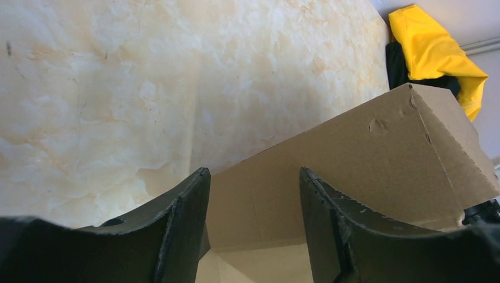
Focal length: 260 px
you're the gripper. is the box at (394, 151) less than 17 cm from your fingertips?
(A) No
(B) Yes
Answer: (B)
